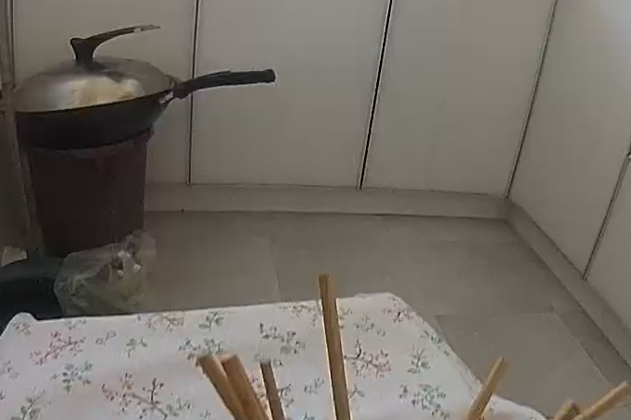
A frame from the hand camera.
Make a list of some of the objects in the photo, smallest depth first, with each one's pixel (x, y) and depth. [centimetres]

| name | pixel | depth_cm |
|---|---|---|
| black wok with lid | [91, 101] | 81.5 |
| clear plastic bag | [106, 279] | 82.8 |
| brown bucket | [94, 197] | 94.0 |

